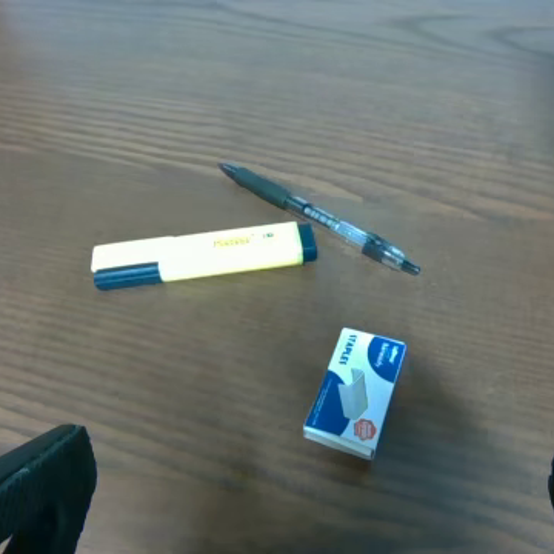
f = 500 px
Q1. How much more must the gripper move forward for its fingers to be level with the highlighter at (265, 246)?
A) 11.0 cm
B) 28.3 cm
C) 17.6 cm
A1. C) 17.6 cm

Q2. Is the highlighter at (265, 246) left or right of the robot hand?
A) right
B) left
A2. B) left

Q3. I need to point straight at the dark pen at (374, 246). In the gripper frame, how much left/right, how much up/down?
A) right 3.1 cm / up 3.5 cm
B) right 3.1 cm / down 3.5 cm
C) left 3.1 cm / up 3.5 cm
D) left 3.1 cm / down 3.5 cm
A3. B) right 3.1 cm / down 3.5 cm

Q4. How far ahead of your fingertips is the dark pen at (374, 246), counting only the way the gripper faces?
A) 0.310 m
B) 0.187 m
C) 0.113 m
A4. B) 0.187 m

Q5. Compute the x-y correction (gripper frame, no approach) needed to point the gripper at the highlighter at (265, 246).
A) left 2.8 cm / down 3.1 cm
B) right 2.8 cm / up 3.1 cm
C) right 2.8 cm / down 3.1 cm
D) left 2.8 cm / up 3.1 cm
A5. A) left 2.8 cm / down 3.1 cm

